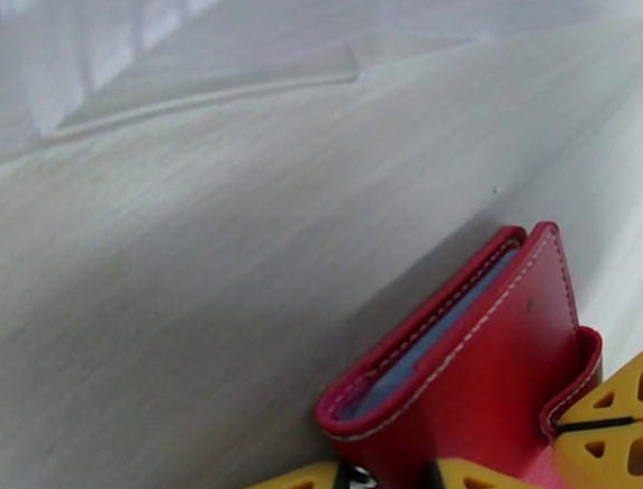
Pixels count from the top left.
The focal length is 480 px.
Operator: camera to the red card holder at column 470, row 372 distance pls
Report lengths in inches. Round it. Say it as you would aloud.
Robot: Three inches.
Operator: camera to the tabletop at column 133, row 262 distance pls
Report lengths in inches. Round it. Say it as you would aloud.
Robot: Three inches.
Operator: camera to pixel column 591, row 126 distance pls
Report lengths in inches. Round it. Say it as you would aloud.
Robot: Six inches.
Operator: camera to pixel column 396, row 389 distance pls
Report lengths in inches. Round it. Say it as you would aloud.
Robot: Three inches.
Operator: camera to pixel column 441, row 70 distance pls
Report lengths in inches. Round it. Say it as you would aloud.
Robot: Four inches.
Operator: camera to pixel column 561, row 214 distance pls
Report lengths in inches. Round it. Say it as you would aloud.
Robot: Five inches.
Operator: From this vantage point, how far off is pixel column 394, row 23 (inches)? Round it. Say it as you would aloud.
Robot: Four inches.
